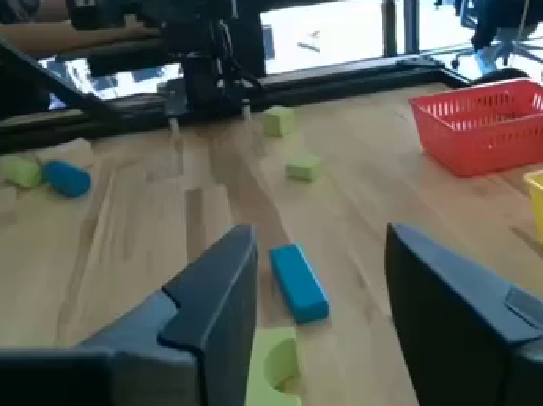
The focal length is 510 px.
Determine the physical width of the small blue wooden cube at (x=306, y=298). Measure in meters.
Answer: Approximately 0.027 m.
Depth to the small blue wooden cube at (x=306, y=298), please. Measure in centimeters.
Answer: The camera is 34.7 cm from the small blue wooden cube at (x=306, y=298).
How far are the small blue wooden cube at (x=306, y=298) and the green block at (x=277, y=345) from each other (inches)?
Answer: Roughly 2.3 in in a straight line.
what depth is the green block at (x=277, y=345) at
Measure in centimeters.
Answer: 29.3 cm.
